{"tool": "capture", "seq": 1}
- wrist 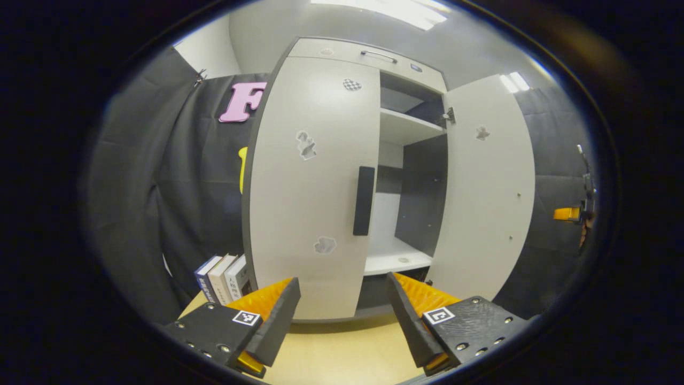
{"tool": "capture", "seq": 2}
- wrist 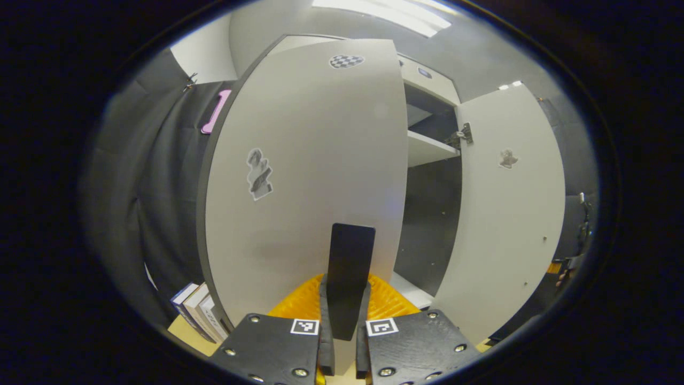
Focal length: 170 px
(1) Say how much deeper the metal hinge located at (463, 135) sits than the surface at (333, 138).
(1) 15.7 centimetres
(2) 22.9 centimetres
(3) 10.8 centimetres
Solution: (3)
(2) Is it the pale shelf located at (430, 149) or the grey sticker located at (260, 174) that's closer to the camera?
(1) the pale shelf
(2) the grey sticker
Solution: (2)
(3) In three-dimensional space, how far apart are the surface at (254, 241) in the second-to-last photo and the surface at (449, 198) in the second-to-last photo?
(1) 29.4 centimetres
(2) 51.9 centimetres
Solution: (2)
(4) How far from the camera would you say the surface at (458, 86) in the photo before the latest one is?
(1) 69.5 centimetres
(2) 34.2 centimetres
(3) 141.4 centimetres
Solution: (2)
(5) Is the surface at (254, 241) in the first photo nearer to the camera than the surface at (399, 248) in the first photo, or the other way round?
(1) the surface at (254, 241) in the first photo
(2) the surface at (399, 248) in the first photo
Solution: (1)
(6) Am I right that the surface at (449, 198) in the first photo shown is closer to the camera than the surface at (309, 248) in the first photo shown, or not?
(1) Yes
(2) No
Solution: (2)
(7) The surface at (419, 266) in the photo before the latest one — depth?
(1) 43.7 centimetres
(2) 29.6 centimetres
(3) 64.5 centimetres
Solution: (1)
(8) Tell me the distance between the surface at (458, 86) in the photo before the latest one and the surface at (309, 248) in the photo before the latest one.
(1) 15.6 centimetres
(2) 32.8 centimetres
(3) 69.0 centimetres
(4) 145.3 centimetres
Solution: (3)
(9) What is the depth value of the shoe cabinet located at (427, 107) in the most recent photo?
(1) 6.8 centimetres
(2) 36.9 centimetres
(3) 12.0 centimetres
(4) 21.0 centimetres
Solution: (2)
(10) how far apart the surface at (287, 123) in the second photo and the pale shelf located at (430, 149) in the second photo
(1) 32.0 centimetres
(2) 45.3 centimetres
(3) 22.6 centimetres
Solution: (1)
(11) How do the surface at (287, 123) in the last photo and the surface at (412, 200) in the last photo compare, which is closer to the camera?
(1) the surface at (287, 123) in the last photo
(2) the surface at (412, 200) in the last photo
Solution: (1)
